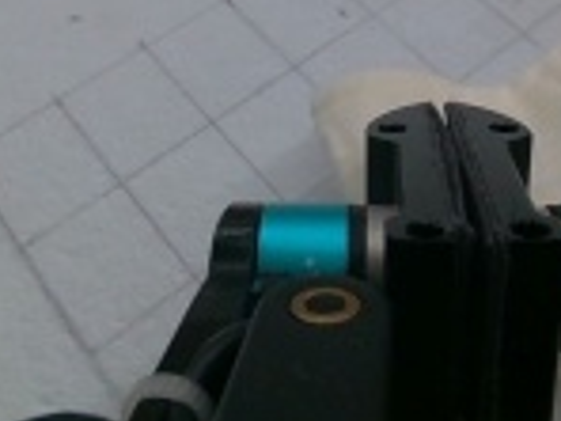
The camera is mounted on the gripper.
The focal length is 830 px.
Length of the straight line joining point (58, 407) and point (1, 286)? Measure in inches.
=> 1.0 inches.
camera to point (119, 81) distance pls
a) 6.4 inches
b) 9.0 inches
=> a
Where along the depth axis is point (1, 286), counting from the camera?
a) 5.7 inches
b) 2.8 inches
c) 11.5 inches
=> a
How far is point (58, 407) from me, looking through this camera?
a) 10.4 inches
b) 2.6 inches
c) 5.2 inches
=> c
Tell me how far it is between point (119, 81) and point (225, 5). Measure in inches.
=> 1.1 inches.
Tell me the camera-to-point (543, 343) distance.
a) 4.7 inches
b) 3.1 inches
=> b
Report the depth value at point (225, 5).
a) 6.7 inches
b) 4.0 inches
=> a
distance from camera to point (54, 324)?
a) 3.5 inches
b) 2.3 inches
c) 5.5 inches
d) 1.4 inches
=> c
